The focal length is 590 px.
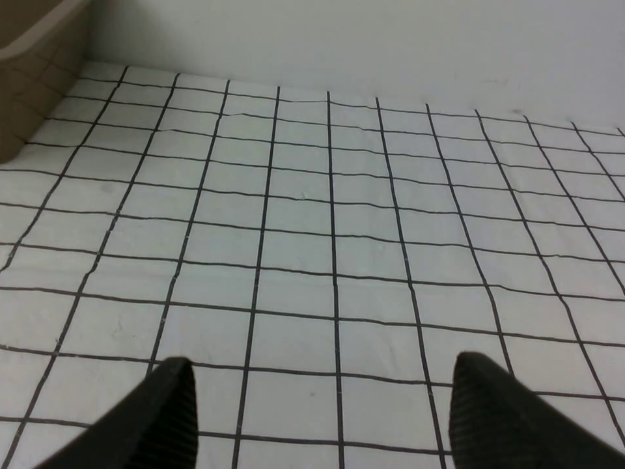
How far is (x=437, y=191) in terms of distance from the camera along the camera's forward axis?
0.46m

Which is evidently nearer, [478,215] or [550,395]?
[550,395]

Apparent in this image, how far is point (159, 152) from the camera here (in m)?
0.46

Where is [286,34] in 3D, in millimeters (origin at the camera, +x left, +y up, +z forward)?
(24, 183, 545)

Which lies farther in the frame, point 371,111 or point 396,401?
point 371,111

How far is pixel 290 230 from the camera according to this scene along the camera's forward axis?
1.299 ft

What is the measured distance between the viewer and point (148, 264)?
0.35m

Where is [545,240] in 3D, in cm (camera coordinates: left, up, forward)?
(-16.5, -0.4, 42.2)

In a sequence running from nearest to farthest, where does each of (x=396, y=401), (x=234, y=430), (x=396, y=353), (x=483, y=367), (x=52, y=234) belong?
(x=483, y=367), (x=234, y=430), (x=396, y=401), (x=396, y=353), (x=52, y=234)

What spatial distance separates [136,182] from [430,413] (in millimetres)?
255

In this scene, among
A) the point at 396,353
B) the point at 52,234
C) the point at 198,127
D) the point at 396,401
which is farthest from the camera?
the point at 198,127

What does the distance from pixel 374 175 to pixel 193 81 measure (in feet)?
0.69

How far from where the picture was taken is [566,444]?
0.08 m

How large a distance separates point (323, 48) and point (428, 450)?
390mm

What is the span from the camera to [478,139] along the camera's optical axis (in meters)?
0.53

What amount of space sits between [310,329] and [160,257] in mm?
104

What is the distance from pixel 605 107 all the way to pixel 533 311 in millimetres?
312

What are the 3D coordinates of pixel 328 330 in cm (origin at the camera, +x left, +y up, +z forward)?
(-0.9, -5.4, 32.9)

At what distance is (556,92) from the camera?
57.1 cm

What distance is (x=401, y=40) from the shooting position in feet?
1.79

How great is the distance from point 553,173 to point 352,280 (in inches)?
9.27

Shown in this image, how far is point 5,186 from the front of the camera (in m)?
0.40

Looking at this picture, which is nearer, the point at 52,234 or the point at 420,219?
the point at 52,234
